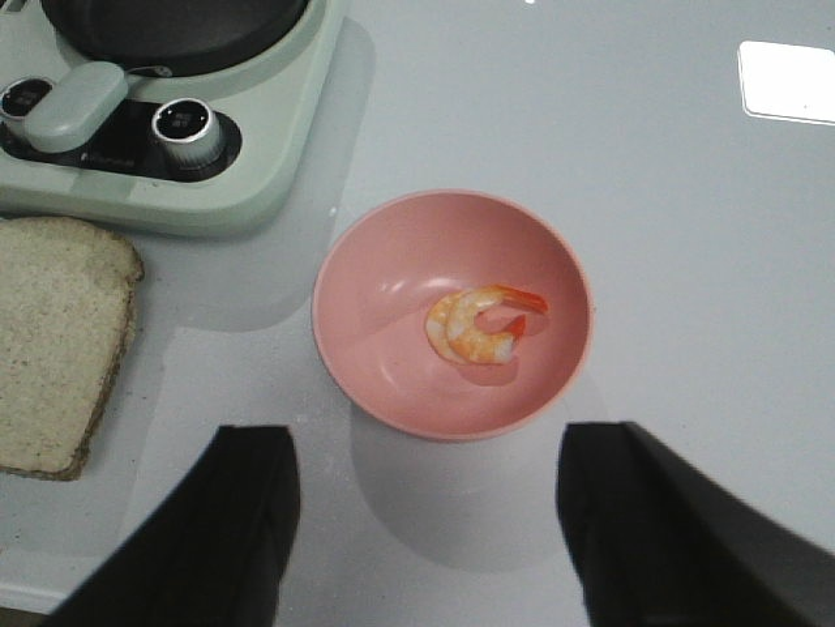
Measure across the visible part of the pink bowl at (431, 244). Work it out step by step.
Physical span: about 13.3 cm
Edges: (313, 315), (591, 315)
Span in pixels = 591 - 313 = 278 px
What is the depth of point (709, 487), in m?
0.09
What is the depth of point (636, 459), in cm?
9.9
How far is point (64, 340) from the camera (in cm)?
32.7
